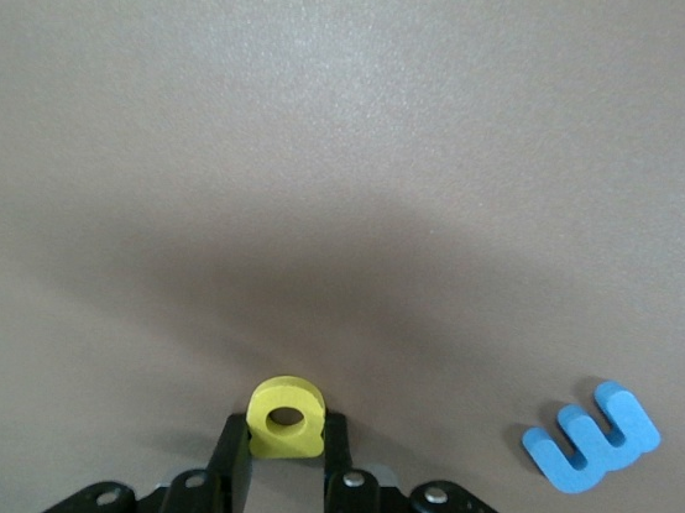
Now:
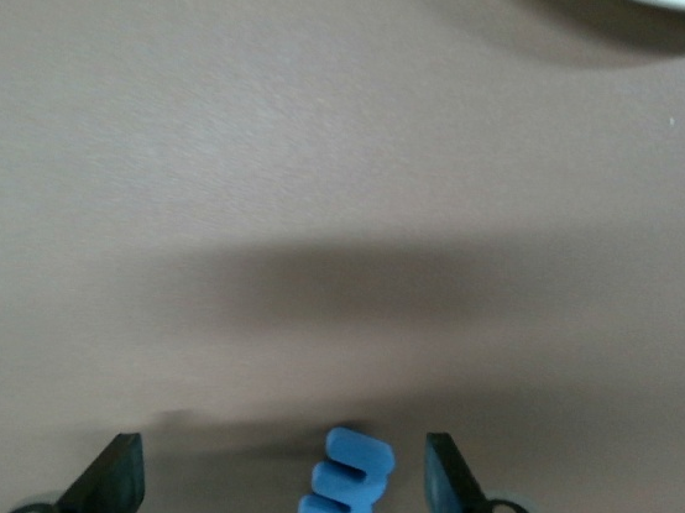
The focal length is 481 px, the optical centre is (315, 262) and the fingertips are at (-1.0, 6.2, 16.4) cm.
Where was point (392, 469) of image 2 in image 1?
[651, 449]
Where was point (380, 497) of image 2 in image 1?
[619, 469]
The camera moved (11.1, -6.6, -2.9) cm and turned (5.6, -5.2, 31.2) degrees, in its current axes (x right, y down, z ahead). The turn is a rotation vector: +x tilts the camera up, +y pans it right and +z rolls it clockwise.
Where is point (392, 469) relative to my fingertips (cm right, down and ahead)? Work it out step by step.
In image 1: (651, 449)
Lens distortion: small
Corrected for the turn = (651, 449) rotated by (-5.6, 5.2, -31.2) degrees = (797, 281)
Parallax in x = 797 - 392 = 405 px
Pixels from centre = 797 - 315 = 482 px
Depth = (focal length · move right - pixels from centre · move ahead) / parallax = (481 · 11.1 - 482 · (-2.9)) / 405 = (5339.1 - (-1397.8)) / 405 = 6736.9 / 405 = 16.6 cm
Right of the camera = (x - centre x) · depth / focal length = (392 - 315) · 16.6 / 481 = 2.7 cm
Down from the camera = (y - centre y) · depth / focal length = (469 - 262) · 16.6 / 481 = 7.1 cm
Offset = (right, down, depth) - fingertips = (2.7, 7.1, 16.6) - (-1.0, 6.2, 16.4) = (3.7, 0.9, 0.2) cm
Between the fingers? maybe
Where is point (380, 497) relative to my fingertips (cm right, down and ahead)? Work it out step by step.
In image 1: (619, 469)
Lens distortion: small
Corrected for the turn = (619, 469) rotated by (-5.6, 5.2, -31.2) degrees = (779, 318)
Parallax in x = 779 - 380 = 399 px
Pixels from centre = 779 - 315 = 464 px
Depth = (focal length · move right - pixels from centre · move ahead) / parallax = (481 · 11.1 - 464 · (-2.9)) / 399 = (5339.1 - (-1345.6)) / 399 = 6684.7 / 399 = 16.8 cm
Right of the camera = (x - centre x) · depth / focal length = (380 - 315) · 16.8 / 481 = 2.3 cm
Down from the camera = (y - centre y) · depth / focal length = (497 - 262) · 16.8 / 481 = 8.2 cm
Offset = (right, down, depth) - fingertips = (2.3, 8.2, 16.8) - (-1.0, 6.2, 16.4) = (3.3, 2.0, 0.4) cm
Between the fingers? no
